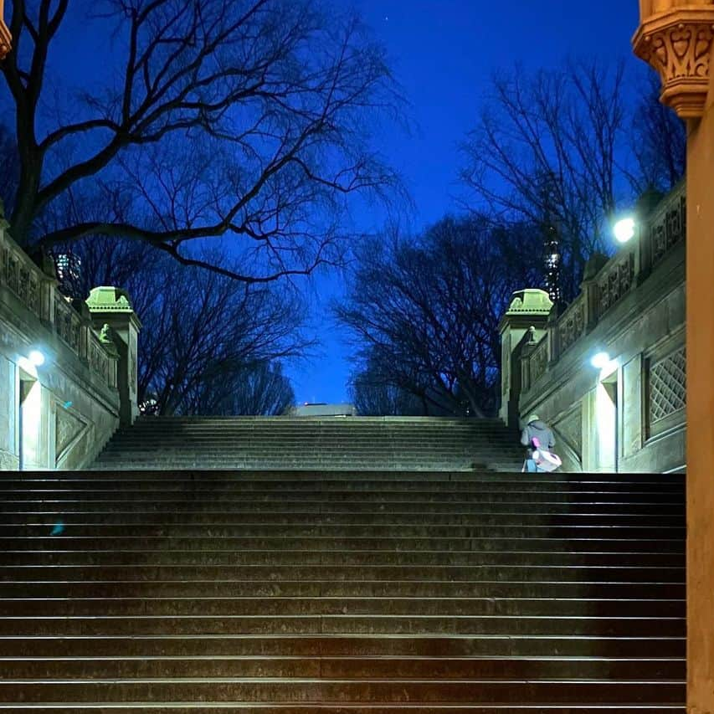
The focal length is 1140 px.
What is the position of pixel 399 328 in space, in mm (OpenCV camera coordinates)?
(1475, -986, 39378)

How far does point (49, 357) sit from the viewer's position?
1881 cm

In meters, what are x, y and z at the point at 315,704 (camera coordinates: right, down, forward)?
(-0.30, 2.51, 8.25)

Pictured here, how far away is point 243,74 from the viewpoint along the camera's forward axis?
2494cm

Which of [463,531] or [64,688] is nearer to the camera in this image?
[64,688]

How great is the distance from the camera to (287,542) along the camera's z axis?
10.9 meters

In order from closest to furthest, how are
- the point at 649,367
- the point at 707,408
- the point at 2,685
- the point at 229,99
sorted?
the point at 707,408
the point at 2,685
the point at 649,367
the point at 229,99

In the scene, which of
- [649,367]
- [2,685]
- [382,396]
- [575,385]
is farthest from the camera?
[382,396]

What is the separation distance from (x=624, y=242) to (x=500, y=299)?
848 inches

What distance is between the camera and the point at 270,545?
10834 mm

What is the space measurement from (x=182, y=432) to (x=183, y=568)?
1250cm

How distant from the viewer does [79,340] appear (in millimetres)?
22209

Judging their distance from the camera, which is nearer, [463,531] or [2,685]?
[2,685]

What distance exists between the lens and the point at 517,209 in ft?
120

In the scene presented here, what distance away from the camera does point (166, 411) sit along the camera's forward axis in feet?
132

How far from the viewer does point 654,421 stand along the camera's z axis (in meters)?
15.6

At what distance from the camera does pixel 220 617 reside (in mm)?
9385

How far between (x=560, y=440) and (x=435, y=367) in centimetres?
1764

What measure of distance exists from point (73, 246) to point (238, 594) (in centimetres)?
3025

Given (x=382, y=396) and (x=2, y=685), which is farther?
(x=382, y=396)

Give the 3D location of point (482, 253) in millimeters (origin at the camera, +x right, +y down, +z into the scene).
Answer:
(4362, -3610, 39601)

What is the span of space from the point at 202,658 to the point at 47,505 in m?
3.88

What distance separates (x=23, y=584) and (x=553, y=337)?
14.7 m
